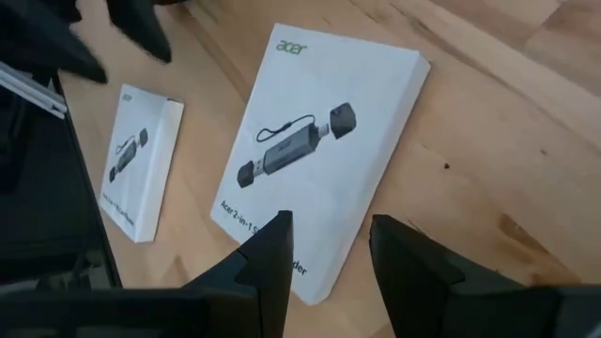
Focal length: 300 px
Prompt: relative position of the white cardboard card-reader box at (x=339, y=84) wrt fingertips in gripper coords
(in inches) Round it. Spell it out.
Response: Right: zero inches, up: two inches, forward: two inches

